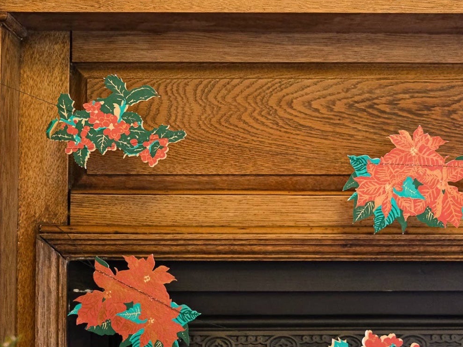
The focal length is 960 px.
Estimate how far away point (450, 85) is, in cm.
134.8
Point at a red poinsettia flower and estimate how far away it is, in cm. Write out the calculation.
Location: (445, 191)
Edge pixels: (443, 165), (447, 224)
Size in the image = sqrt((447 - 443)^2 + (224 - 165)^2) = 59 px
Actual size: about 7.9 cm
Distance from the camera = focal length * actual size / size in the image = 960 * 7.9 / 59 = 128.5 cm
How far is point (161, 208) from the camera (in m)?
1.32
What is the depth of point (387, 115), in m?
1.34
